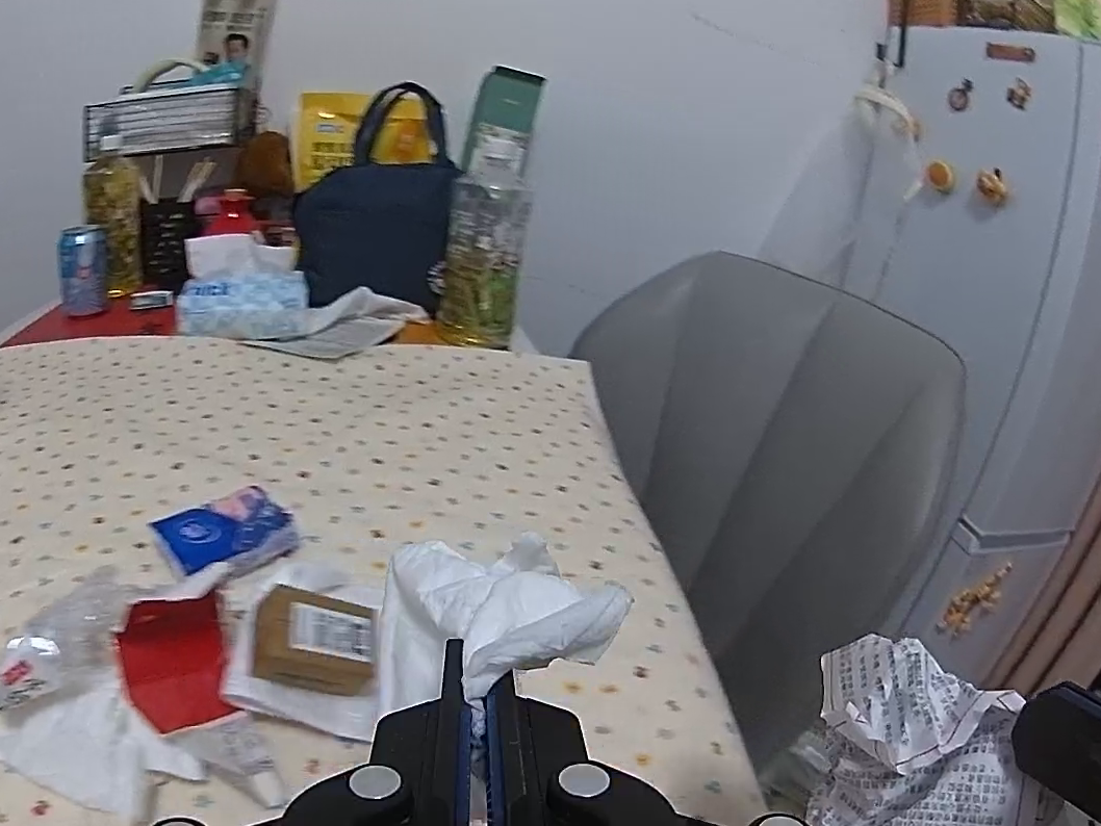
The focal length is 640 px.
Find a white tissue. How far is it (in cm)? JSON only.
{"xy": [513, 611], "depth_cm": 12.0}
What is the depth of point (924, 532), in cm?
44.1
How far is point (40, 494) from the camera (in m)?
0.36
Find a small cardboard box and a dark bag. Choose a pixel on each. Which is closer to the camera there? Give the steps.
Small cardboard box: pixel (311, 639), depth ≈ 23.6 cm
Dark bag: pixel (375, 221), depth ≈ 69.2 cm
Comparison: 23.6 < 69.2
Closer: small cardboard box
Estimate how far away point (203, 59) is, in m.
0.77
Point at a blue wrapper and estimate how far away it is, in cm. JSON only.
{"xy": [241, 531], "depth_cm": 33.7}
